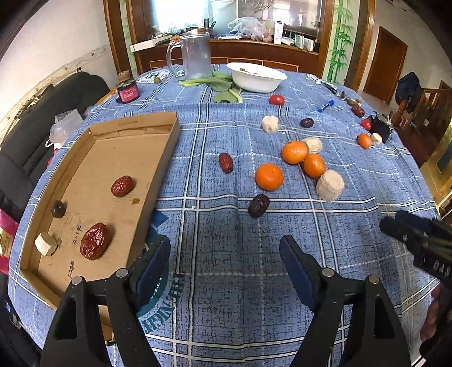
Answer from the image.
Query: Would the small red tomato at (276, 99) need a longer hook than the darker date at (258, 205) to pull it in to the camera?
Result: yes
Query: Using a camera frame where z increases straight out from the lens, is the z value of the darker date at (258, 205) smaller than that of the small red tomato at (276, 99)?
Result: yes
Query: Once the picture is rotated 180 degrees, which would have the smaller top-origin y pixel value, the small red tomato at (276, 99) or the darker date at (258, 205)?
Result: the darker date
